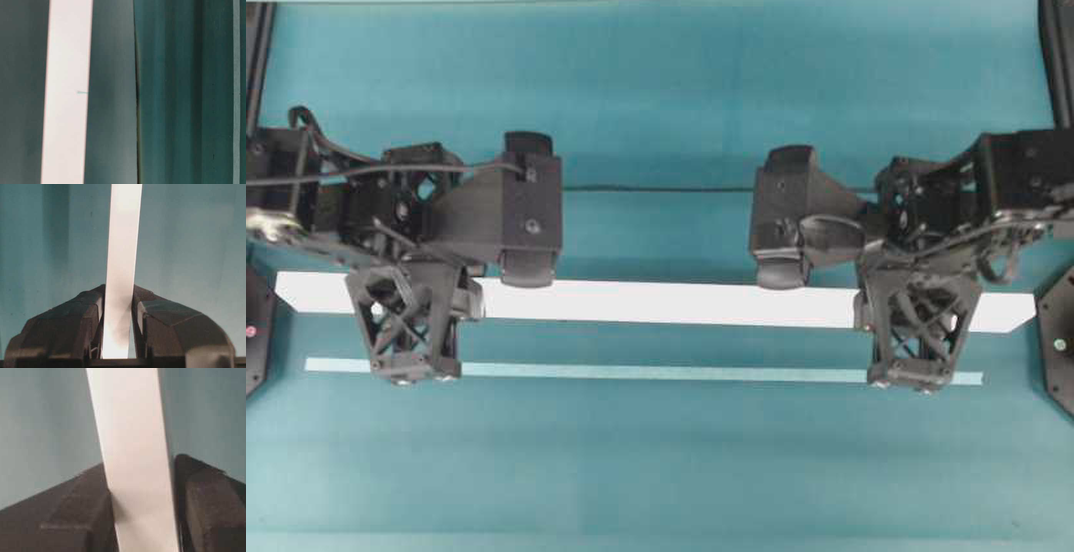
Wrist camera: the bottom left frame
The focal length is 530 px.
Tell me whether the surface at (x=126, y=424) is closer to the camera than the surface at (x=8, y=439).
Yes

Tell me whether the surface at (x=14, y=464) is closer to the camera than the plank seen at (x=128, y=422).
No

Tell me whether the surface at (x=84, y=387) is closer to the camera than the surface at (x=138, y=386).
No

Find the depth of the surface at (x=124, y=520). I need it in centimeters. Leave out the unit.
13

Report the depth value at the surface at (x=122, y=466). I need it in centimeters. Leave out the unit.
12

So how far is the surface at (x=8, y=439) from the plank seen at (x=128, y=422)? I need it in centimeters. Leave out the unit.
27

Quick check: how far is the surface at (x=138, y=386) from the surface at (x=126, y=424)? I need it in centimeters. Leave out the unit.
1

